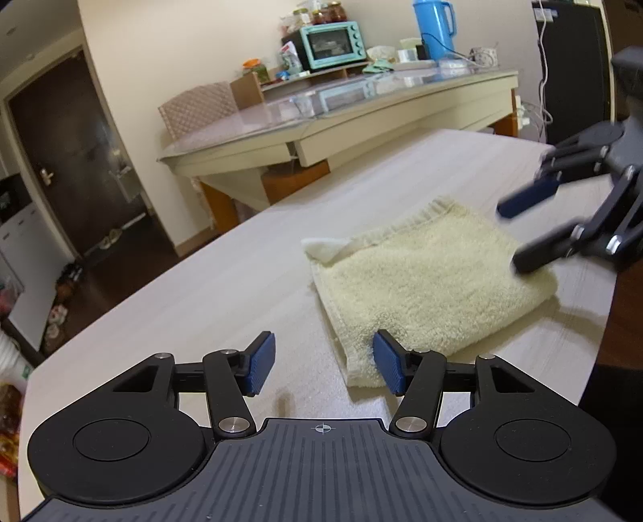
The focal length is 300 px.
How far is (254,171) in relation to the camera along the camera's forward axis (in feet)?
1.54

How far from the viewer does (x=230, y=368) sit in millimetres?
94

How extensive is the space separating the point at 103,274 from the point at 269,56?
209.6cm

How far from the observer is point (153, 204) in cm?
159.0

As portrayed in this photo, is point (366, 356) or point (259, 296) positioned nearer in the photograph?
point (366, 356)

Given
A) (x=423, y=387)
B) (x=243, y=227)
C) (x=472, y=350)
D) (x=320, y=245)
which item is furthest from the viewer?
(x=243, y=227)

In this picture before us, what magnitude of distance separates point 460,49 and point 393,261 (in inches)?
54.66

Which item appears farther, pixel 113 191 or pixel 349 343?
pixel 113 191

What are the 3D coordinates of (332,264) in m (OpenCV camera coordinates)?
(0.008, 0.000, 0.226)

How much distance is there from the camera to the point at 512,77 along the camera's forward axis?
0.69 m

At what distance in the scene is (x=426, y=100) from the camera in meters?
0.49

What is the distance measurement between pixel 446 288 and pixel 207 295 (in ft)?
0.70

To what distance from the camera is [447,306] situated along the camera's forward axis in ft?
0.53

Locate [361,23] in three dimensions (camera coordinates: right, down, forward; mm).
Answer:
(254, -1561, 1466)

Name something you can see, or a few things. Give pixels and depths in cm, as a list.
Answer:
- white table [200, 305]: 26.5 cm
- towel [426, 277]: 18.3 cm

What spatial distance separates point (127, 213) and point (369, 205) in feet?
10.28

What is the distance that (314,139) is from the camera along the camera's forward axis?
38.9cm

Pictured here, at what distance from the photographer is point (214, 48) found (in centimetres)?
135.3
